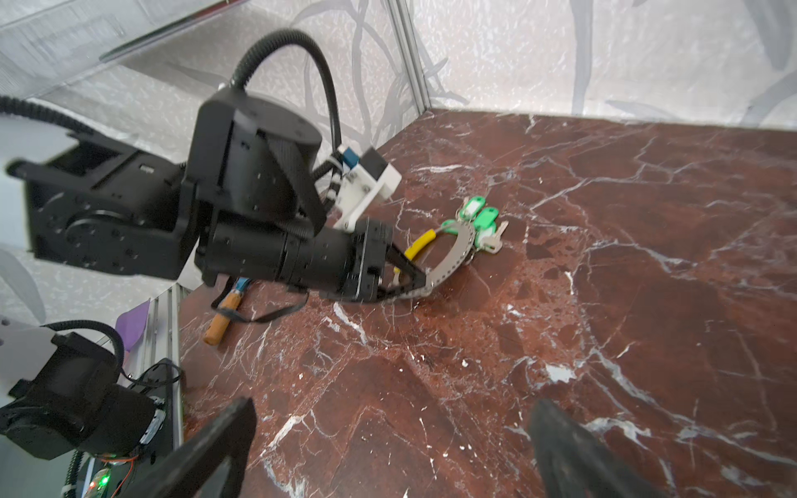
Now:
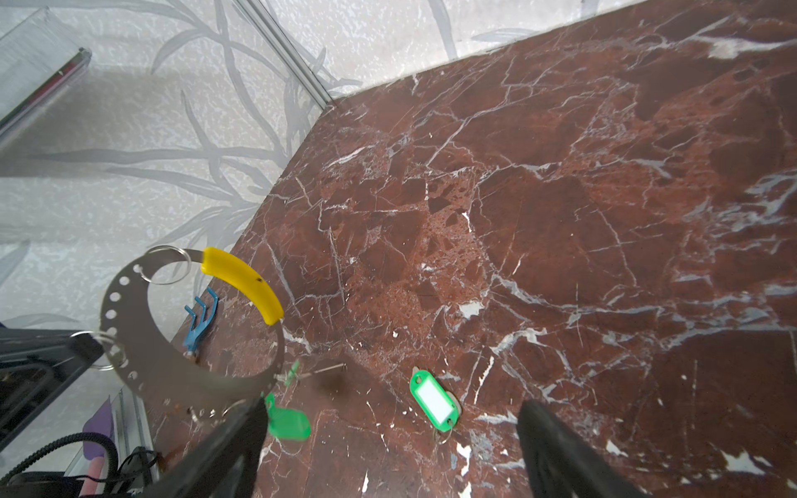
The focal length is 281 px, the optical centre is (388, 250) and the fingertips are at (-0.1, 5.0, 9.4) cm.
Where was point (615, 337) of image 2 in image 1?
[739, 475]
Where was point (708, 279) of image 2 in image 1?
out of view
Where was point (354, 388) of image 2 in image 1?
[407, 398]
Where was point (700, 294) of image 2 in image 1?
out of view
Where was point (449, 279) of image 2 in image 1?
[538, 333]
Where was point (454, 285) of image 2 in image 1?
[543, 341]
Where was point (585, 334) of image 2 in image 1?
[699, 456]
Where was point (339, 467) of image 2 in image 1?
[376, 470]
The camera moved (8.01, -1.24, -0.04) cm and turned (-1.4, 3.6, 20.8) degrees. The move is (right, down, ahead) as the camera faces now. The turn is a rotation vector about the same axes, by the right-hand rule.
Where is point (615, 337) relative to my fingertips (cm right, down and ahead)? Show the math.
Same point in image 1: (739, 475)
Lens distortion: small
Corrected for the turn = (739, 475) rotated by (1.4, -3.6, -20.8) degrees = (742, 325)
Disparity in x = 742 - 615 = 127 px
Pixels from centre = 742 - 388 = 354 px
Depth = (focal length * move right - pixels from centre * move ahead) / disparity = (281 * 8.01 - 354 * (-0.04)) / 127 = (2250.81 - (-14.16)) / 127 = 2264.97 / 127 = 17.8 cm
Right of the camera ~ 14.5 cm
Down from the camera ~ 5.1 cm
From the fingertips = (right, down, depth) - fingertips = (14.5, 5.1, 17.8) - (-0.1, 5.0, 9.4) = (14.6, 0.1, 8.4) cm
If I closed now, would that point be between the fingertips? no
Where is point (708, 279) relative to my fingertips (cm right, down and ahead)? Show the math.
Same point in image 1: out of view, so can't triangulate
Depth ~ 17.3 cm
Right of the camera ~ 19.8 cm
Down from the camera ~ 1.6 cm
From the fingertips = (right, down, depth) - fingertips = (19.8, 1.6, 17.3) - (-0.1, 5.0, 9.4) = (19.9, -3.4, 7.9) cm
If I closed now, would that point be between the fingertips? no
